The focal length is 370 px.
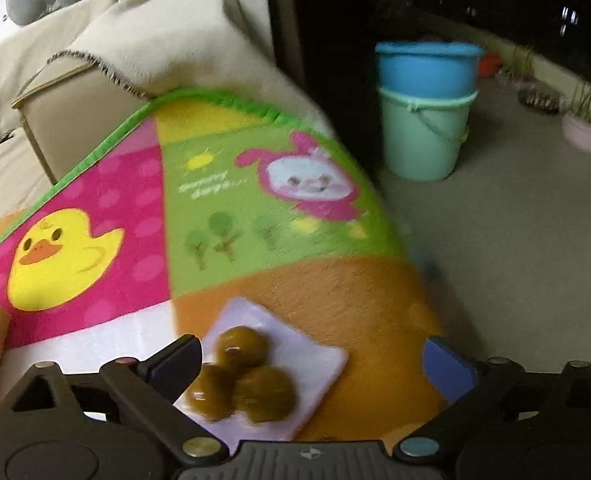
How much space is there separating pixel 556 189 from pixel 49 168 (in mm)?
1385

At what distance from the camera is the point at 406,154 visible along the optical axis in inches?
42.40

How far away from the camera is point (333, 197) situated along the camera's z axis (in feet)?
0.929

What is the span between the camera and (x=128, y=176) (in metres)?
0.321

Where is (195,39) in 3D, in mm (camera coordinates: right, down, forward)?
(-91, -179, 287)

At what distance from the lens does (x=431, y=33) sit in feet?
7.467

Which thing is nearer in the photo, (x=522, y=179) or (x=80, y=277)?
(x=80, y=277)

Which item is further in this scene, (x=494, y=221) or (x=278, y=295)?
(x=494, y=221)

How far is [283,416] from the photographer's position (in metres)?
0.151

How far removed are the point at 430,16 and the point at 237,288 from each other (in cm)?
308.5

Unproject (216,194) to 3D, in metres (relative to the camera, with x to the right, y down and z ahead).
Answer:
(-0.061, -0.036, 0.282)

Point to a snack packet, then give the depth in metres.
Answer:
(256,380), 0.154 metres

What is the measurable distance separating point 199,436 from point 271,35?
69.0cm

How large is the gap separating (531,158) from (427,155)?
1.716 ft

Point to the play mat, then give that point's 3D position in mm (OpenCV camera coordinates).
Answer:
[108,214], at (-161, -23, 289)

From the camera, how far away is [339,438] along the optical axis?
5.75 inches

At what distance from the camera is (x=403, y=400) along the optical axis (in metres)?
0.162

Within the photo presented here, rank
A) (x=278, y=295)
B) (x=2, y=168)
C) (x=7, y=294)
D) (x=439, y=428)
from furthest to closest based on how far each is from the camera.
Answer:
(x=2, y=168)
(x=7, y=294)
(x=278, y=295)
(x=439, y=428)

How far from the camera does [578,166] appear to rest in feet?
3.716
